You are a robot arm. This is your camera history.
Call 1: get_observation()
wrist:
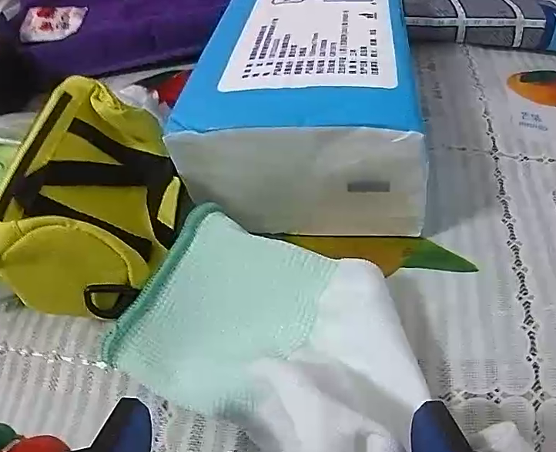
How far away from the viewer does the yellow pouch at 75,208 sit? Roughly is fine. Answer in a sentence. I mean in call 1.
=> It's 165 mm away.
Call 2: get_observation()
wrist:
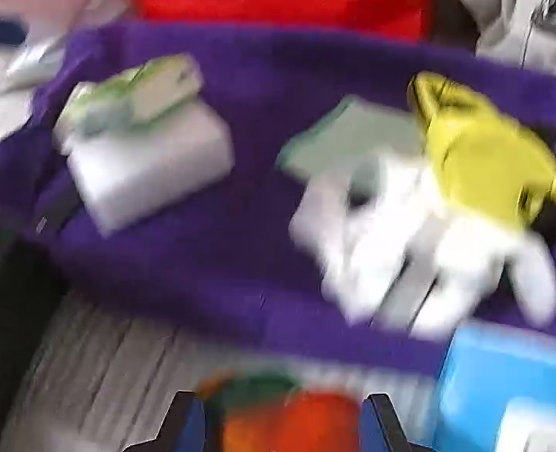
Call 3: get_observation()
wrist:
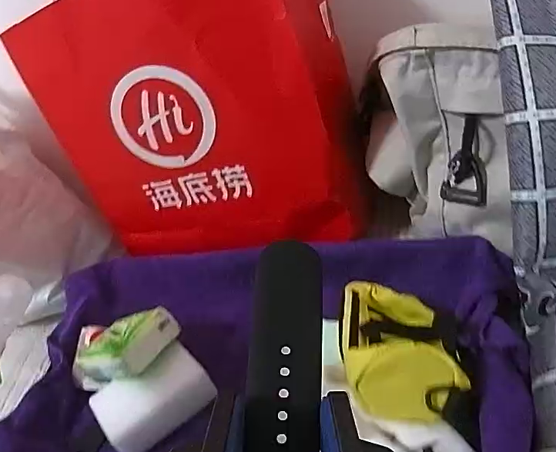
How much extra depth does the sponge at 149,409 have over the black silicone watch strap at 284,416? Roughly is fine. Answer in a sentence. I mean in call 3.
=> I'd say 167 mm.
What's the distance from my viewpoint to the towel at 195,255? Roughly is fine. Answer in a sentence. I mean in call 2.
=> The camera is 233 mm from the towel at 195,255.
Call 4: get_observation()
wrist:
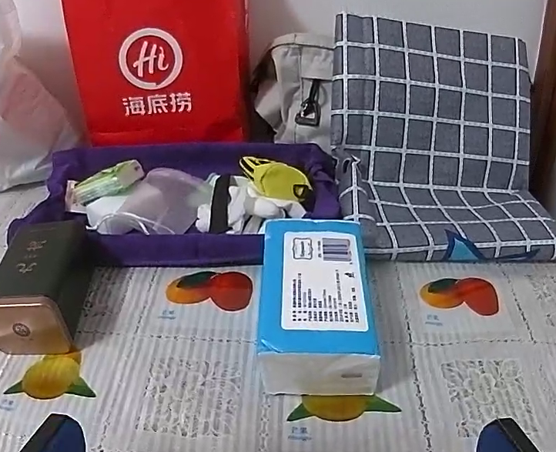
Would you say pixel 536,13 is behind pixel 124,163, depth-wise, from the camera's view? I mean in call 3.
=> no
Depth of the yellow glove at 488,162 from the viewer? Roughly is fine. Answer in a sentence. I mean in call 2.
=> Its depth is about 171 mm.
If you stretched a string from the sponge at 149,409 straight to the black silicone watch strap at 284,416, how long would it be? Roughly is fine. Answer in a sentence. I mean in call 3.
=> My estimate is 199 mm.
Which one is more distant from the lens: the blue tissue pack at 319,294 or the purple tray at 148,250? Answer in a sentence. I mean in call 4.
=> The purple tray, it's more distant.
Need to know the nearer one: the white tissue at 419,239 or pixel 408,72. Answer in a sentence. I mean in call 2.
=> It's the white tissue at 419,239.
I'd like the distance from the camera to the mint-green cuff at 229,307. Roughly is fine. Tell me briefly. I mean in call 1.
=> About 155 mm from the camera.
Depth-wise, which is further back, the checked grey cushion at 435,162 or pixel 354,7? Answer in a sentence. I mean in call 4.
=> The farther one is pixel 354,7.
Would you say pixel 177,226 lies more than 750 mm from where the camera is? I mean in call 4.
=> no
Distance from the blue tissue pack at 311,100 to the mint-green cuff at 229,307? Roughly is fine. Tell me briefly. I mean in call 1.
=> Close to 74 mm.
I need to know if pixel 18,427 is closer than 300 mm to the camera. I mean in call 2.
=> yes
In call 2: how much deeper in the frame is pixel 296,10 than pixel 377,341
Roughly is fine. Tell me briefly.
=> Just about 149 mm.
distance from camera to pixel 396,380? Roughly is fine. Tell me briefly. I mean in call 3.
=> Depth: 217 mm.
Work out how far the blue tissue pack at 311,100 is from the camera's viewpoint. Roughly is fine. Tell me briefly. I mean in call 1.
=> Estimated at 156 mm.
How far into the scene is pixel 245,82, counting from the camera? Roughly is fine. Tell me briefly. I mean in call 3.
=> 310 mm or so.
